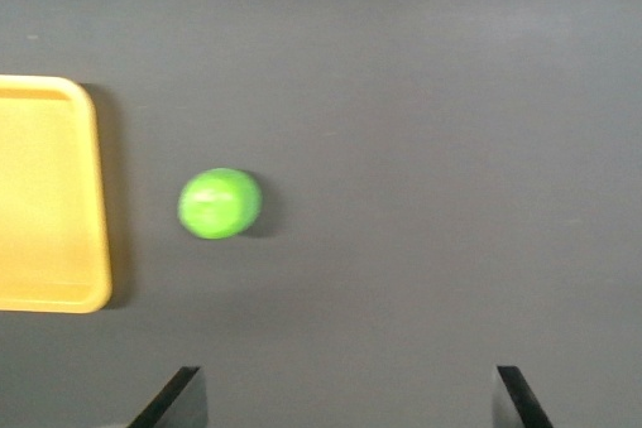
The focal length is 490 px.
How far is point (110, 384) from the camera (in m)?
0.61
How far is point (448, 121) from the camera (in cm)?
53.2
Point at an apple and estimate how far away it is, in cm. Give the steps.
Pixel: (219, 202)
Edges: (178, 203), (262, 203)
Apparent size = 262 - 178 = 84 px
True size ≈ 8.9 cm
Distance from the camera = focal length * true size / apparent size = 490 * 8.9 / 84 = 51.9 cm
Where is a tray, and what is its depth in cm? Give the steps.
Pixel: (28, 197)
Edges: (39, 77), (39, 311)
Apparent size = 311 - 77 = 234 px
True size ≈ 26.6 cm
Distance from the camera = focal length * true size / apparent size = 490 * 26.6 / 234 = 55.7 cm
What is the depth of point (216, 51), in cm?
52.2
